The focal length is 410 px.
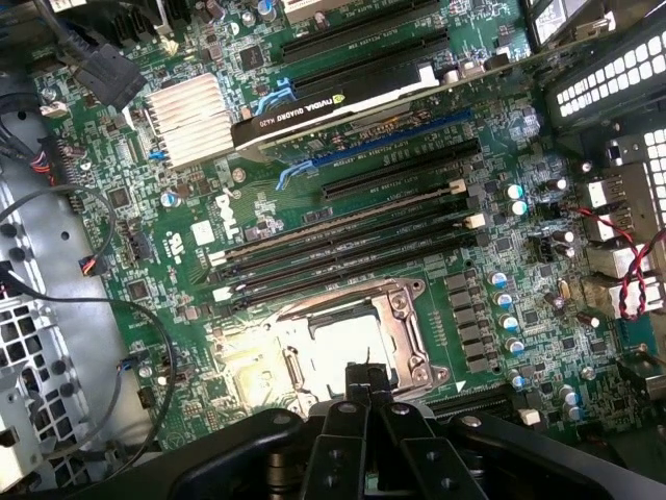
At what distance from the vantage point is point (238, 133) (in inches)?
6.86

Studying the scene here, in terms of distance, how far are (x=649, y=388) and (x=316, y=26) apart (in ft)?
0.86

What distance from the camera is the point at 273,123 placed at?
0.17 metres

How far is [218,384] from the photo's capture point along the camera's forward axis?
0.26 meters

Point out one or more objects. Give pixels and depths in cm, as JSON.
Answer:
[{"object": "cpu", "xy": [330, 360], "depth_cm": 24.3}]

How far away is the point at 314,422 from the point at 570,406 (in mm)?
197

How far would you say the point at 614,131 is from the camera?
205mm

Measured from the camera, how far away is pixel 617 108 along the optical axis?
17.0cm

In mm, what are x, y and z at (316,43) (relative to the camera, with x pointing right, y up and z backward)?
(-9, 115, -222)

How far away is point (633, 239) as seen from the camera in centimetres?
21.1

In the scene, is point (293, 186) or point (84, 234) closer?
point (293, 186)

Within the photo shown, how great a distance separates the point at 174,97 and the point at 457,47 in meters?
0.16

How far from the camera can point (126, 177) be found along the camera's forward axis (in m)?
0.25

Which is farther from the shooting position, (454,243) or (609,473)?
(454,243)

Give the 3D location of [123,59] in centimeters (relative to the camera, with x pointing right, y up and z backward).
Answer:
(-9.5, 8.9, -18.5)

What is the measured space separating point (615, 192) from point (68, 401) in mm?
365

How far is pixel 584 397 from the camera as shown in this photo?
23.9 centimetres

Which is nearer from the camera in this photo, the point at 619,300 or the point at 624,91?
the point at 624,91
